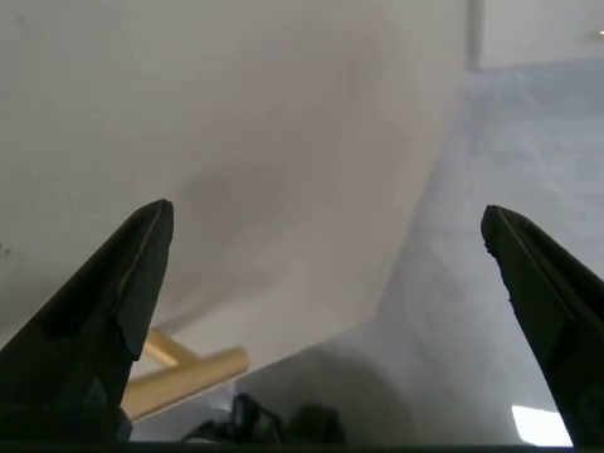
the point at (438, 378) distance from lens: 66 centimeters
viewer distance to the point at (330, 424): 66 centimeters
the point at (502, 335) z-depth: 63 centimeters
